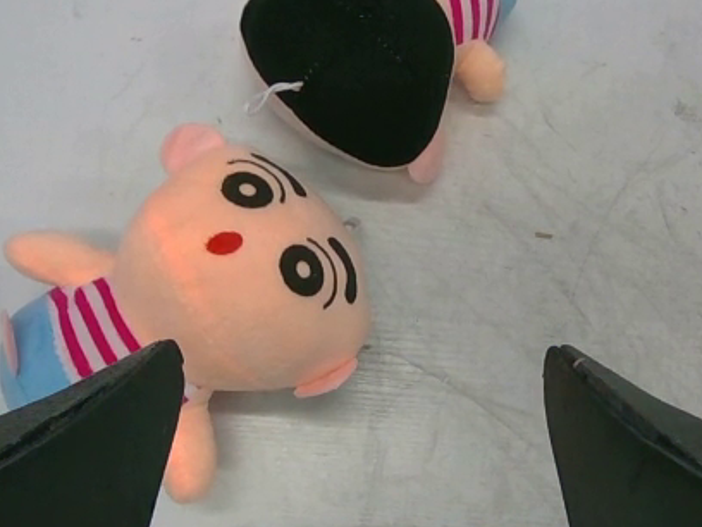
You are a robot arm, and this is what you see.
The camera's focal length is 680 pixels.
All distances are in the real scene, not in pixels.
Q1. Tell me the distance between point (28, 28) and point (632, 285). Round it.
A1. Approximately 39 cm.

Q2. Compared with point (358, 9), is point (339, 183) farther from the camera? Answer yes or no.
A2. Yes.

Q3. Could you estimate how far point (632, 285) is from the camera? Round it.
A3. Approximately 38 cm.

Q4. Depth to point (351, 271), please. Round it.
A4. Approximately 31 cm.

Q5. please estimate depth for point (28, 28)
Round it.
A5. Approximately 41 cm.

